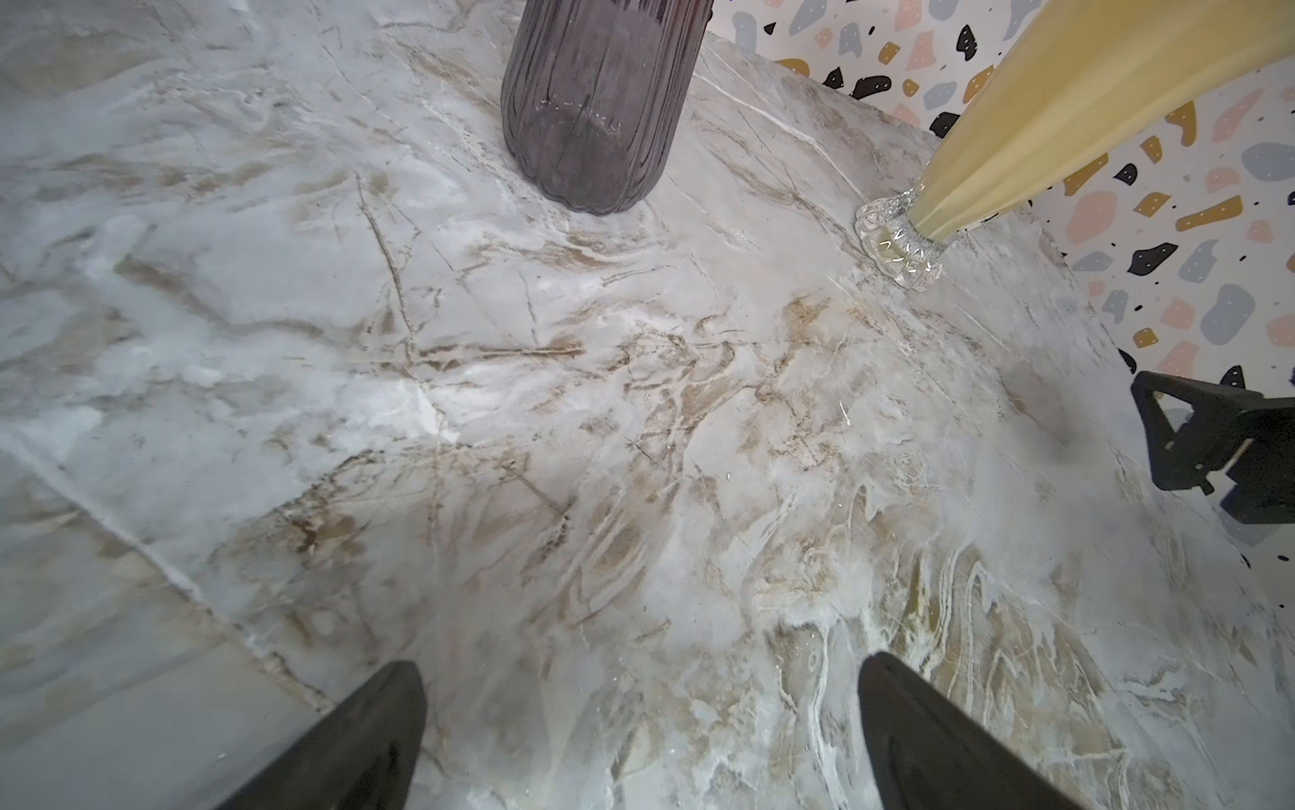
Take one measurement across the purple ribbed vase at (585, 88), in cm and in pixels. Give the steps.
Physical size ≈ 9.4 cm
Edges: (507, 65), (679, 116)
Size in pixels = √((679 − 507)² + (116 − 65)²) = 179 px
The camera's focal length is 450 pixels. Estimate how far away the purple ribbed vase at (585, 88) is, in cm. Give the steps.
Depth = focal length × physical size / size in pixels = 450 × 9.4 / 179 = 23.6 cm
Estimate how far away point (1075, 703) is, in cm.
27.3
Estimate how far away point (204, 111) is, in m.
0.209
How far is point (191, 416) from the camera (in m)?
0.161
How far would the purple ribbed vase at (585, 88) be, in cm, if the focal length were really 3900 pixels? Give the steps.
Depth = focal length × physical size / size in pixels = 3900 × 9.4 / 179 = 204.8 cm
